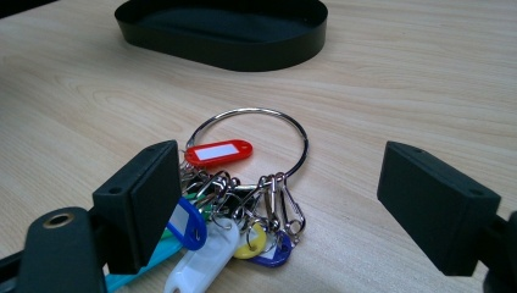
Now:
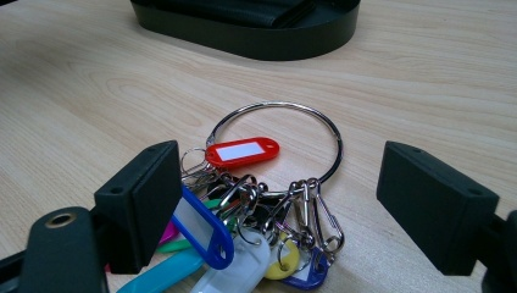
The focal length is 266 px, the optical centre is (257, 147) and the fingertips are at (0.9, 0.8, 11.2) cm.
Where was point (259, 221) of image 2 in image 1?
[230, 209]
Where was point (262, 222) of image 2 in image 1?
[233, 210]
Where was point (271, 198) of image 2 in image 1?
[243, 191]
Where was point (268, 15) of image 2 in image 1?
[245, 30]
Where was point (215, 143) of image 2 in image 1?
[194, 145]
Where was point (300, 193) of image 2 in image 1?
[269, 186]
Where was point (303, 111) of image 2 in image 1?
[275, 116]
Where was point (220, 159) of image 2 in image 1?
[198, 159]
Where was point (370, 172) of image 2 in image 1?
[332, 167]
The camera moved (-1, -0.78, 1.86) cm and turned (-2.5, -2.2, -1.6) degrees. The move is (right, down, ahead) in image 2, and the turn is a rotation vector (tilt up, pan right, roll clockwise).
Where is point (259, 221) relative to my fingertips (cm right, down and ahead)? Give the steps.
Match in image 1: (230, 209)
Lens distortion: small
Corrected for the turn = (230, 209) rotated by (2.5, 2.2, 1.6) degrees = (239, 196)
Shift in y = 196 − 221 = -25 px
Pixels from centre = 196 − 147 = 49 px
Depth = (focal length × move down − pixels from centre × move ahead) ÷ shift = (266 × (-0.78) − 49 × 1.86) ÷ (-25) = (-207.48 − 91.14) ÷ (-25) = -298.62 ÷ (-25) = 11.9 cm
Right of the camera = (x − centre x) × depth ÷ focal length = (259 − 257) × 11.9 ÷ 266 = 0.1 cm
Down from the camera = (y − centre y) × depth ÷ focal length = (221 − 147) × 11.9 ÷ 266 = 3.3 cm
From the fingertips = (right, down, depth) − fingertips = (0.1, 3.3, 11.9) − (0.9, 0.8, 11.2) = (-0.8, 2.5, 0.7) cm
Between the fingers? no
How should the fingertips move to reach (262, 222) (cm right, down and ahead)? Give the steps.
Match in image 1: (233, 210)
Lens distortion: small
Corrected for the turn = (233, 210) rotated by (2.5, 2.2, 1.6) degrees = (242, 197)
Shift in y = 197 − 222 = -25 px
Pixels from centre = 197 − 147 = 50 px
Depth = (focal length × move down − pixels from centre × move ahead) ÷ shift = (266 × (-0.78) − 50 × 1.86) ÷ (-25) = (-207.48 − 93) ÷ (-25) = -300.48 ÷ (-25) = 12.0 cm
Right of the camera = (x − centre x) × depth ÷ focal length = (262 − 257) × 12.0 ÷ 266 = 0.2 cm
Down from the camera = (y − centre y) × depth ÷ focal length = (222 − 147) × 12.0 ÷ 266 = 3.4 cm
From the fingertips = (right, down, depth) − fingertips = (0.2, 3.4, 12.0) − (0.9, 0.8, 11.2) = (-0.7, 2.6, 0.8) cm
Between the fingers? no
